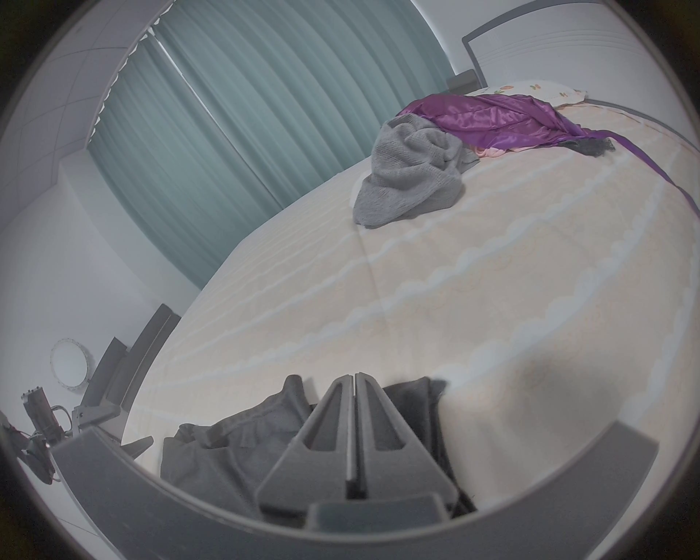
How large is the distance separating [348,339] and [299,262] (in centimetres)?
21.3

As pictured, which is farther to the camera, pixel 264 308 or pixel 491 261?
pixel 264 308

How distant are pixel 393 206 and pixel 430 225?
0.192ft

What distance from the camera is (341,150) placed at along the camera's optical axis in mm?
1216

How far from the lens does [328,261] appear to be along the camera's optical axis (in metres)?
0.268

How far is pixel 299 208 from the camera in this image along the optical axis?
84.0 cm

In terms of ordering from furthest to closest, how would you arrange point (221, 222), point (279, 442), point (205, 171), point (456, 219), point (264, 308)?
point (221, 222)
point (205, 171)
point (264, 308)
point (456, 219)
point (279, 442)

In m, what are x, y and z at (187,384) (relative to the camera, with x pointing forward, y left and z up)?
(0.250, 0.297, -0.189)

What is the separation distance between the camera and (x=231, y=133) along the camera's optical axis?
1059 mm

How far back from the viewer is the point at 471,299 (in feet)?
0.386

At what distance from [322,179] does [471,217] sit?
141.9cm

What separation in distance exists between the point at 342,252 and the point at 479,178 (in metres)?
0.229

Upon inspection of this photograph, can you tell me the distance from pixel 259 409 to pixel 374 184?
303mm

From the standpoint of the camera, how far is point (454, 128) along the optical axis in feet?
0.787

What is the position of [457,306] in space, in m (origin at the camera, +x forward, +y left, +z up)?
(0.120, -0.075, -0.018)

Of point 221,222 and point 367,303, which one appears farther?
point 221,222

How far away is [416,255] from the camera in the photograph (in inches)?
7.00

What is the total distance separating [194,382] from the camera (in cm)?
24.0

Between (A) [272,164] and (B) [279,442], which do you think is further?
(A) [272,164]

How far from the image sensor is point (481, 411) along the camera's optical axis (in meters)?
0.072

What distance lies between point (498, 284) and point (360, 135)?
1.464m

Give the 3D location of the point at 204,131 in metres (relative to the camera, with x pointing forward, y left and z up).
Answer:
(1.005, 1.146, 1.173)

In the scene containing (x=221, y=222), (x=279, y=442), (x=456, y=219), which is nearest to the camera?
(x=279, y=442)
